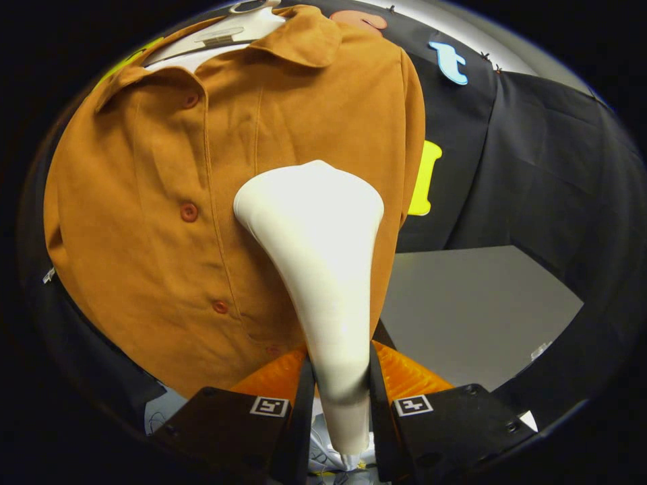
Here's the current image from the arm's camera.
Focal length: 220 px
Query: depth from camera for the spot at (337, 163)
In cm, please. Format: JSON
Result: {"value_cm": 15.1}
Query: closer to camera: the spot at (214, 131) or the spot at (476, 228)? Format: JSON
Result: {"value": "spot at (214, 131)"}
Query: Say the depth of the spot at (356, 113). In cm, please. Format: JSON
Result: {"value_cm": 14.0}
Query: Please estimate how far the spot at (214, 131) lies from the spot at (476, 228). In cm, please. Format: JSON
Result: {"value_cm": 105.4}
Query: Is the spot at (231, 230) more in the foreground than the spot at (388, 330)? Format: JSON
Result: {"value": true}
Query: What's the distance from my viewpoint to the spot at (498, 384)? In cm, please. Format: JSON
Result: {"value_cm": 13.0}
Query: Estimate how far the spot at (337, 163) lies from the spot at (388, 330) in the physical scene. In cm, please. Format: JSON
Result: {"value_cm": 20.3}
